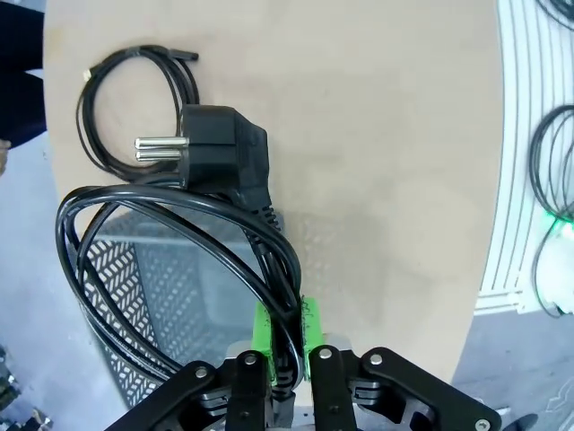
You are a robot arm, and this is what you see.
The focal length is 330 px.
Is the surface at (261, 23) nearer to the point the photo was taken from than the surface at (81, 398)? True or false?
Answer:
true
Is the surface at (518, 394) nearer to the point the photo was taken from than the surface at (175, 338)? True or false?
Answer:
false
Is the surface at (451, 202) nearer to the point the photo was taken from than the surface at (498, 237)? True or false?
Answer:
true
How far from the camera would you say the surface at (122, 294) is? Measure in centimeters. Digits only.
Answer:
36.9
